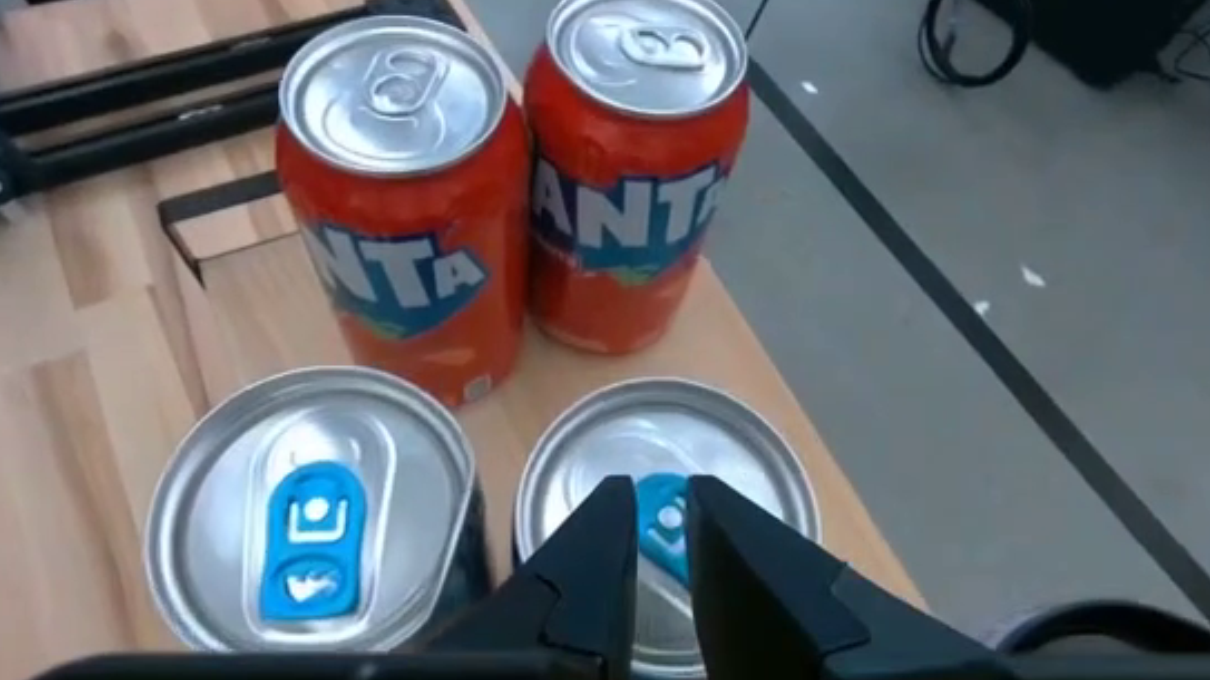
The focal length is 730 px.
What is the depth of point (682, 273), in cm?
24.9
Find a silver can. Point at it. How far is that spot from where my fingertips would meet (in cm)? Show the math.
Where the fingertips would meet: at (667, 504), depth ≈ 10.9 cm
Silver can: at (645, 41), depth ≈ 19.3 cm
Forward = object depth − fingertip depth = 19.3 − 10.9 = 8.4 cm
Right of the fingertips ≈ 0.2 cm
Down from the fingertips ≈ -10.9 cm
Straight-line distance = √(forward² + right² + down²) = √(8.4² + 0.2² + (-10.9)²) = 13.8 cm
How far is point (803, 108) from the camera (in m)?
1.83
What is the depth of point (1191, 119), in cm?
196.2
